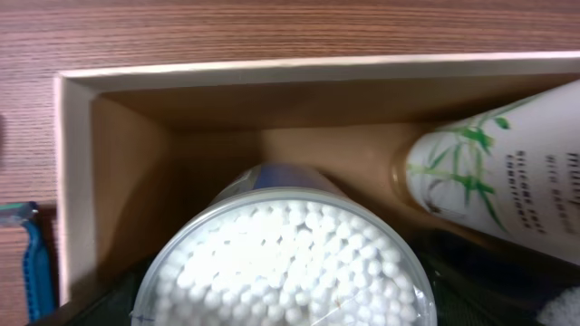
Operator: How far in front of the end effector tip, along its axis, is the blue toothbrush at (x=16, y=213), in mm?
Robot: roughly 51 mm
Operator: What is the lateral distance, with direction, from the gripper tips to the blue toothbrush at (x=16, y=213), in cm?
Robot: left by 14 cm
